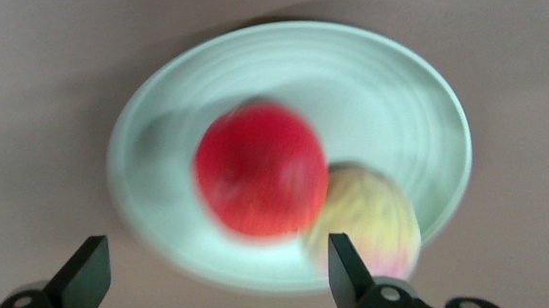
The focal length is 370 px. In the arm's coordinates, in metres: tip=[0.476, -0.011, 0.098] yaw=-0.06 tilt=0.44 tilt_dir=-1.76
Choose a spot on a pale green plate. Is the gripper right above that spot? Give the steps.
Pale green plate: pixel (381, 109)
Spot straight below the gripper: (226, 182)
Error right in the picture ≈ 0.096 m
Error up in the picture ≈ 0.008 m
Picture right, in the arm's axes = (cos(yaw), sin(yaw)) = (cos(-0.06), sin(-0.06)) = (0.998, -0.060)
Picture up, in the arm's axes = (-sin(yaw), cos(yaw)) = (0.060, 0.998)
Move = error right * picture right + error up * picture up = 0.096 * (0.998, -0.060) + 0.008 * (0.060, 0.998) = (0.096, 0.002) m
Goal = tip + move = (0.476, -0.011) + (0.096, 0.002) = (0.572, -0.009) m
Length of the move = sqrt(0.096^2 + 0.002^2) = 0.096 m
Lined up (within 0.02 m)? 0.096 >= 0.02, so no
